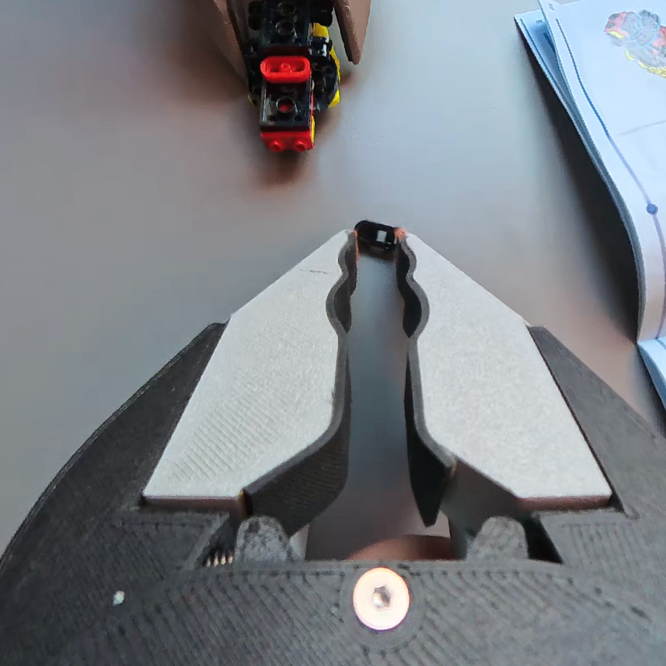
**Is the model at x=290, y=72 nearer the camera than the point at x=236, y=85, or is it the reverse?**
The model at x=290, y=72.

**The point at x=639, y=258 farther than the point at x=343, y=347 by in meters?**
Roughly 0.031 meters.

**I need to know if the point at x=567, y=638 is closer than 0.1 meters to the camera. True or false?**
True.

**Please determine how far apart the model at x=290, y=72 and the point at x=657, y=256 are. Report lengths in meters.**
Roughly 0.124 meters.

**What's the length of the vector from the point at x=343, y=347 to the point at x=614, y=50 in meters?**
Roughly 0.145 meters.

